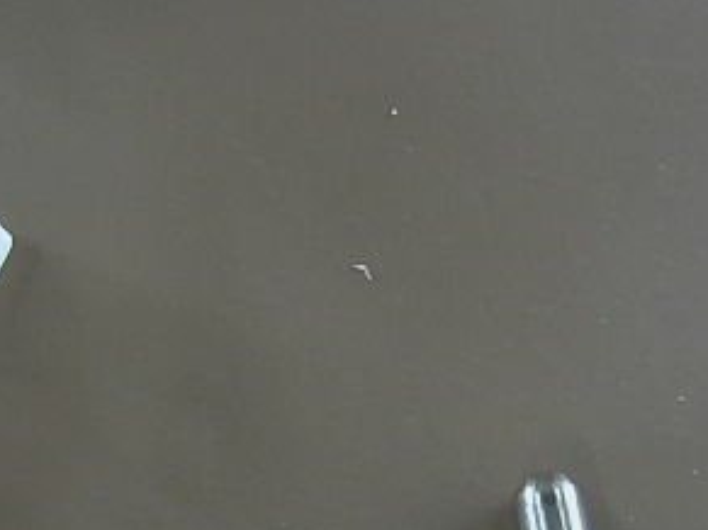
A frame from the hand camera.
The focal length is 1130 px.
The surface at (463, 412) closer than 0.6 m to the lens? Yes
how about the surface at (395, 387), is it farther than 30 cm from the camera Yes
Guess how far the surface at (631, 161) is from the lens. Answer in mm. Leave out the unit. 425
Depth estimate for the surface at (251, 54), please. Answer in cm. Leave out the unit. 43.9
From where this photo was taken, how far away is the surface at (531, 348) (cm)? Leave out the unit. 40.5
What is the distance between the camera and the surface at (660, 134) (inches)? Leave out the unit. 16.8
